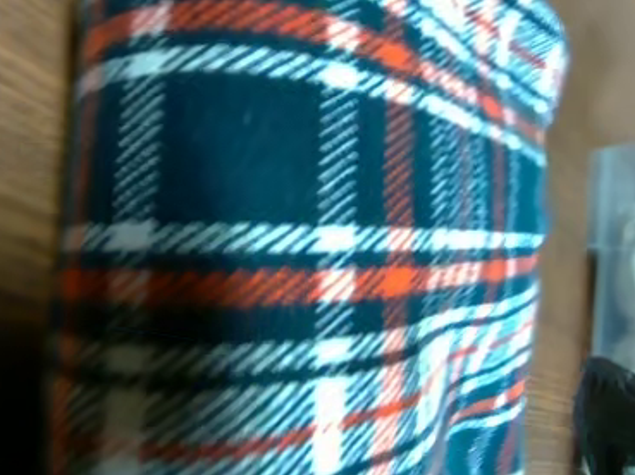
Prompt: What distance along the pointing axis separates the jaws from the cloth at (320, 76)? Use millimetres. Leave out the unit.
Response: 10

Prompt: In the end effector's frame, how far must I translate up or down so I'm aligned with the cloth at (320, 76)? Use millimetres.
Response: 51 up

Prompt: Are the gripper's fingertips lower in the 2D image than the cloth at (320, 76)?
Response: yes

